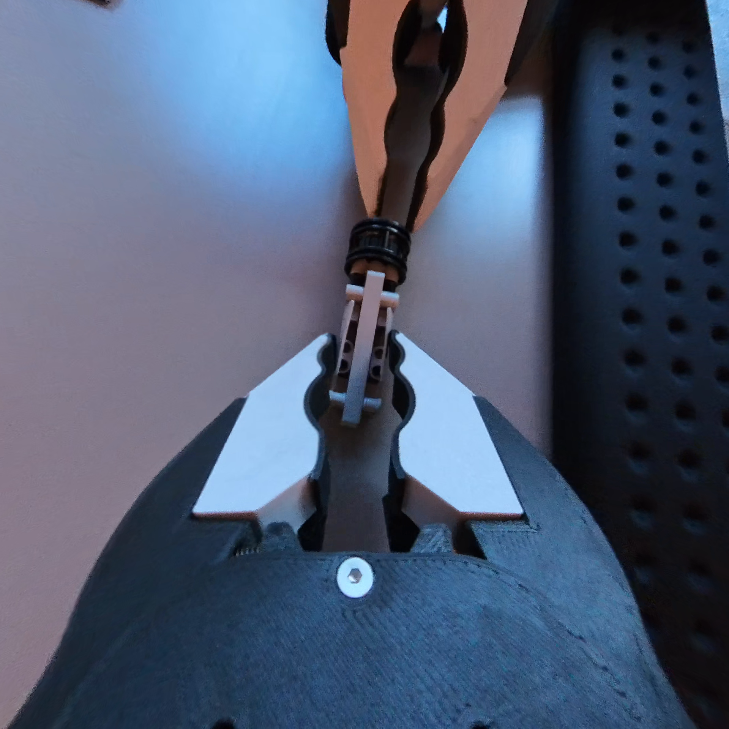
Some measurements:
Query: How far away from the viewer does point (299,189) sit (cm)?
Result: It's about 17.3 cm away.
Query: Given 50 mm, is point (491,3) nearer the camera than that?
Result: No
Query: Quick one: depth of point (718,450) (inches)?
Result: Roughly 5.5 in.
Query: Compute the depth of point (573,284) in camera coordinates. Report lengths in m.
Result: Maybe 0.161 m.
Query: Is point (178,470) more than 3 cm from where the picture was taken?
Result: Yes
